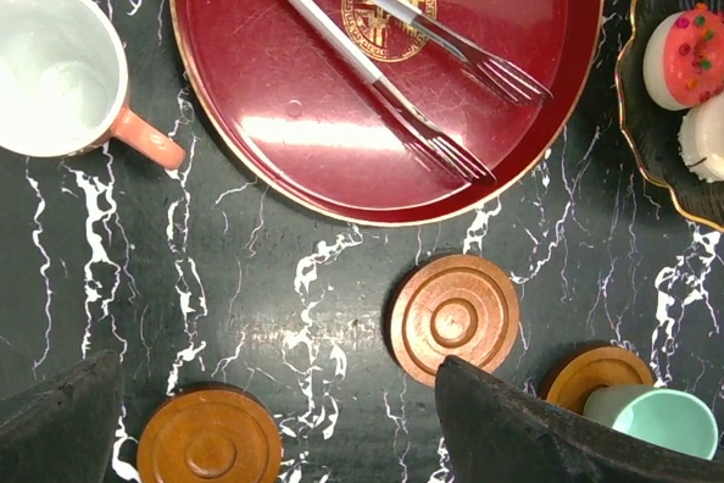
Relative to the teal cup, is a rightward gripper move in the camera view a move toward or away from it?

Toward.

Sorting the image centre and the teal cup by x descending, which comes first, the object or the centre?

The object.

